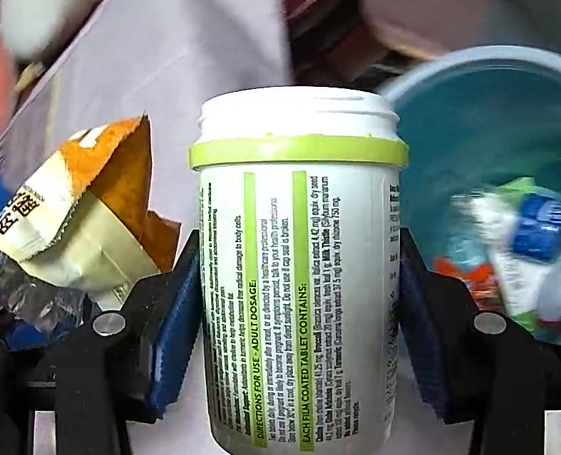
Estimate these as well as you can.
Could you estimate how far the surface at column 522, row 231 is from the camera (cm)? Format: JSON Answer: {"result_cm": 37}
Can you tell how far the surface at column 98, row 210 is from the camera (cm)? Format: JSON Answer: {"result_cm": 15}
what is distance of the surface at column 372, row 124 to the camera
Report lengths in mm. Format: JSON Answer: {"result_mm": 92}
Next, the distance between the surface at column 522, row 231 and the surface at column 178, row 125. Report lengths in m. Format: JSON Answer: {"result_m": 0.32}
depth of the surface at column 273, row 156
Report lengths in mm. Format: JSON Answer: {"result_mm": 88}
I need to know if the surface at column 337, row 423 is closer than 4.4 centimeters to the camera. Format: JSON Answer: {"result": false}
